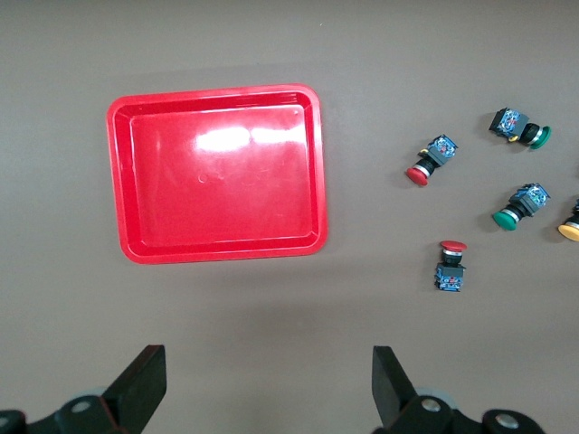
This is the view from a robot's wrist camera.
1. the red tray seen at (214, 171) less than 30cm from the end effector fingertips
nope
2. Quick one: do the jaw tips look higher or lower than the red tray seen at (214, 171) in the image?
lower
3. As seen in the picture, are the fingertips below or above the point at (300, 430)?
above
